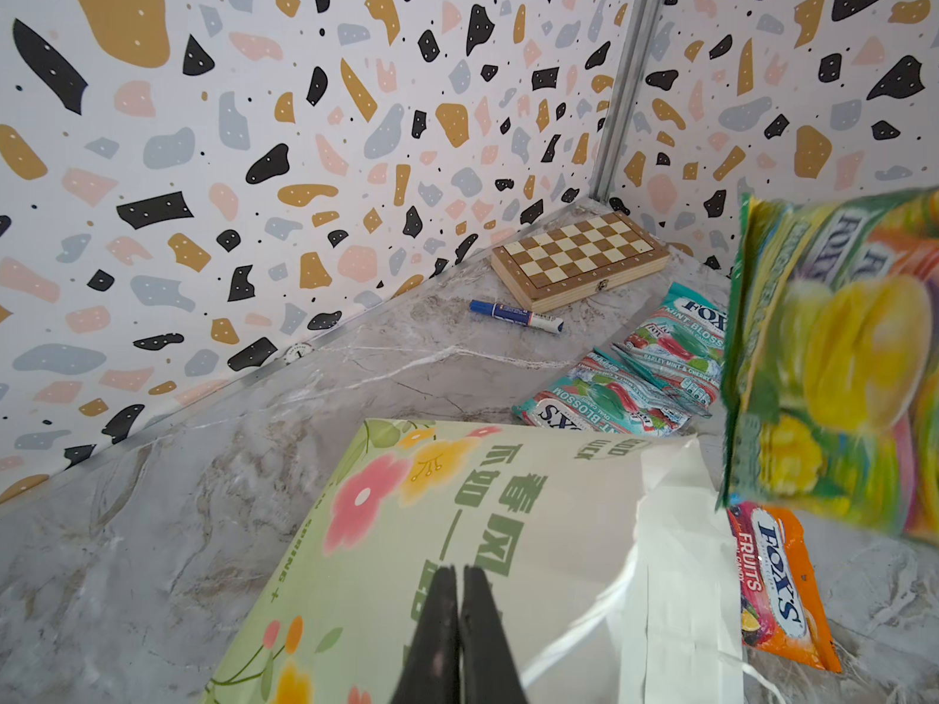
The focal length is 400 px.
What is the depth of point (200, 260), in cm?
40.9
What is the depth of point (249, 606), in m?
0.349
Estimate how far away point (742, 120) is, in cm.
56.4
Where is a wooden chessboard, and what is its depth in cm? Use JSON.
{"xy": [553, 268], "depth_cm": 57.4}
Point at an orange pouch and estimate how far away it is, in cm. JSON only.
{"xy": [782, 608], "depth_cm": 33.2}
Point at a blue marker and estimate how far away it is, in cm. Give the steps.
Pixel: (514, 314)
Opposite edges: (470, 303), (562, 327)
Span in the image = √((562 − 470)² + (327 − 303)²) = 95 px
Actual span ≈ 13.0 cm
Depth = focal length × actual span ÷ span in the image = 400 × 13.0 ÷ 95 = 54.7 cm
